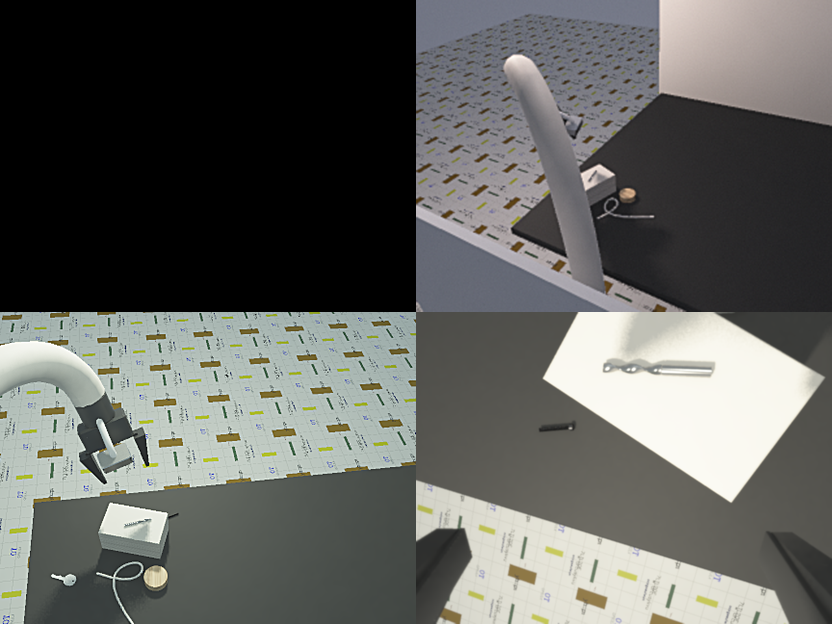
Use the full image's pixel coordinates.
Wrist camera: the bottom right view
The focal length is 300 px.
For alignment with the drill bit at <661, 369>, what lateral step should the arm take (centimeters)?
Close to 2.5 cm right.
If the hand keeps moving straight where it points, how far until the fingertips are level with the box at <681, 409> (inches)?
It's 4.0 in.
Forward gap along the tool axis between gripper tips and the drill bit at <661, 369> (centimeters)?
The drill bit at <661, 369> is 10.6 cm ahead.
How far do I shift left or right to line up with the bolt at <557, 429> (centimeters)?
Estimate: 5.4 cm left.
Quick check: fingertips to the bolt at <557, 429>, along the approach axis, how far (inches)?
7.1 in or so.
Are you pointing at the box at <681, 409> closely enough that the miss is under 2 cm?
no
